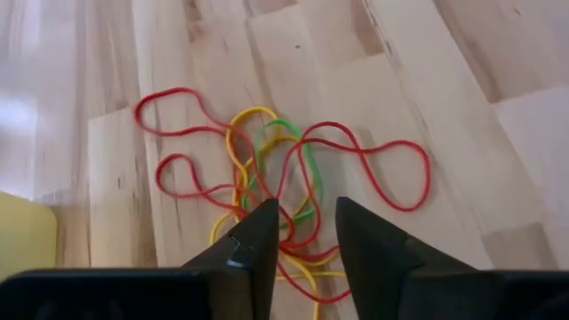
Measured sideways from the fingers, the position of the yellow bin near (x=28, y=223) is 16.4 centimetres to the left.
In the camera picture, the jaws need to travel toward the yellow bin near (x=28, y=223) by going down.
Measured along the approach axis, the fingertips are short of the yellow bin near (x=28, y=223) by 4.9 centimetres.
